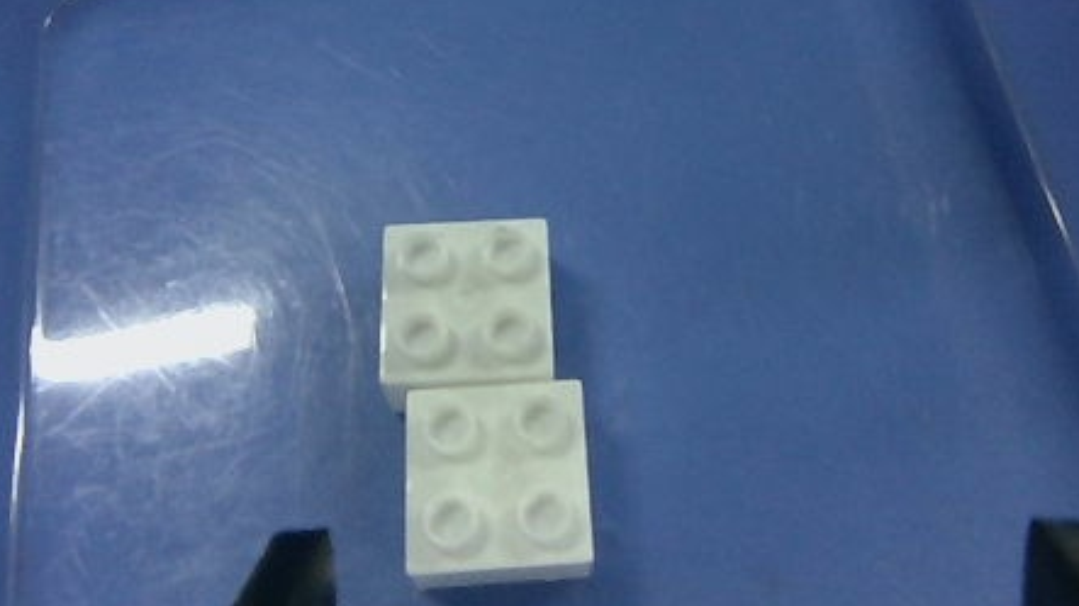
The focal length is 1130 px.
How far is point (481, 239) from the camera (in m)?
0.22
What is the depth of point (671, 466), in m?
0.22
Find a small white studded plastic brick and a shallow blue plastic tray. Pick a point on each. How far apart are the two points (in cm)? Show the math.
Small white studded plastic brick: at (495, 453), depth: about 20.1 cm
Shallow blue plastic tray: at (921, 276), depth: about 24.1 cm
Offset in the image plane: about 9.1 cm
Depth offset = 24.1 - 20.1 = 4.0 cm
Distance = sqrt(offset in the image plane^2 + depth offset^2) = sqrt(9.1^2 + 4.0^2) = 9.9 cm
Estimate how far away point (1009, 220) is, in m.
0.25
